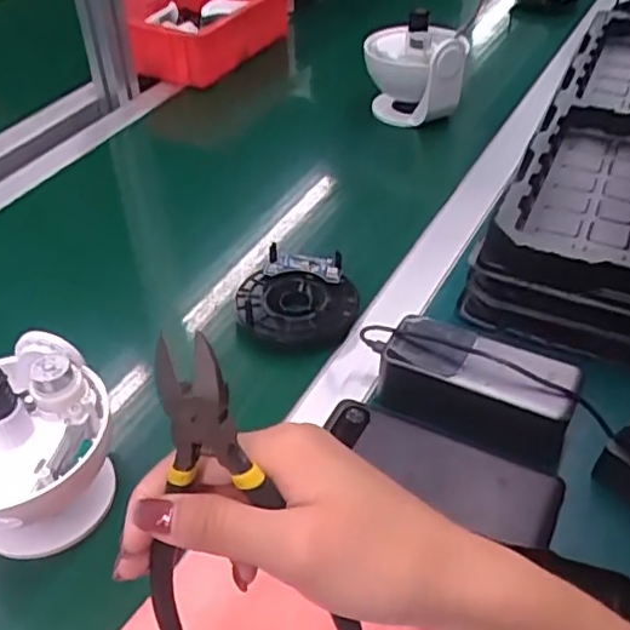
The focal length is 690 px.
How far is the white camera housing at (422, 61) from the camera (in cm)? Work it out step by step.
Endpoints: (416, 9), (416, 127)
Actual span ≈ 13.8 cm
Span in the image = 127 - 9 = 118 px
Depth = focal length * actual span / span in the image = 690 * 13.8 / 118 = 80.7 cm
